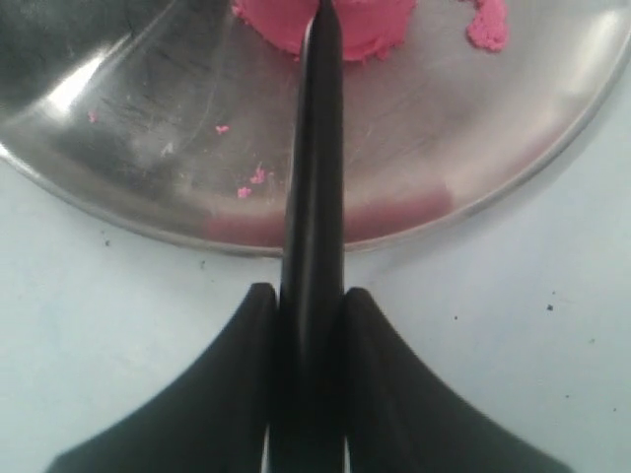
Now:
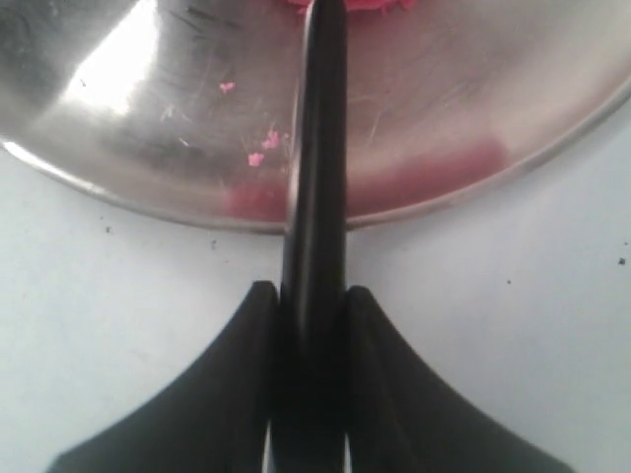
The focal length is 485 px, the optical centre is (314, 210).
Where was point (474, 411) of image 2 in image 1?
on the gripper
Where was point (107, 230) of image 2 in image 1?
[106, 243]
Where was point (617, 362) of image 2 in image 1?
[546, 399]
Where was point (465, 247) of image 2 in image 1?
[425, 288]
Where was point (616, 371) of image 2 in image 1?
[545, 408]
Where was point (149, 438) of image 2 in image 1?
on the gripper
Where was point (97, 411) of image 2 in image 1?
[80, 410]
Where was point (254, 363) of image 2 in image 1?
on the gripper
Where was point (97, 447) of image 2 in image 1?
on the gripper
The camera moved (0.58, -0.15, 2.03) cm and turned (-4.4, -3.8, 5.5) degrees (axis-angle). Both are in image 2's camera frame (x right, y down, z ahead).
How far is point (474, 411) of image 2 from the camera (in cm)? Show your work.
In image 1: it moves with the camera, so can't triangulate
Depth by eye ≈ 7.7 cm
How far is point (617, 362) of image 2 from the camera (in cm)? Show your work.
In image 1: (546, 399)
Lens distortion: small
Without the rotation = (546, 399) rotated by (4.4, 3.8, -5.5) degrees = (596, 339)
Shift in y = 339 − 362 = -23 px
Pixels from centre = 339 − 210 = 129 px
Depth = (focal length × move down − pixels from centre × move ahead) / shift = (485 × (-0.15) − 129 × 2.03) / (-23) = (-72.75 − 261.87) / (-23) = -334.62 / (-23) = 14.5 cm
